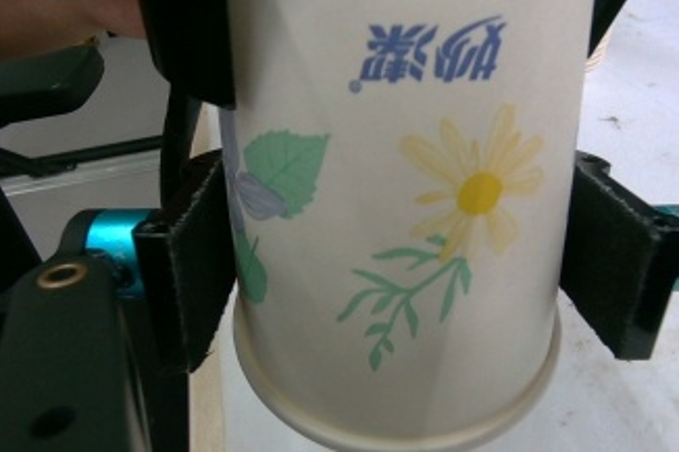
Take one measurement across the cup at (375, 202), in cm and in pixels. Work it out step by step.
Actual size ~ 6.2 cm
Opposite edges: (230, 202), (567, 202)
Size in the image = 567 - 230 = 337 px
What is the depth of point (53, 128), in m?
1.547
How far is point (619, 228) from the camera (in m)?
0.082
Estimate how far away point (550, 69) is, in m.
0.068
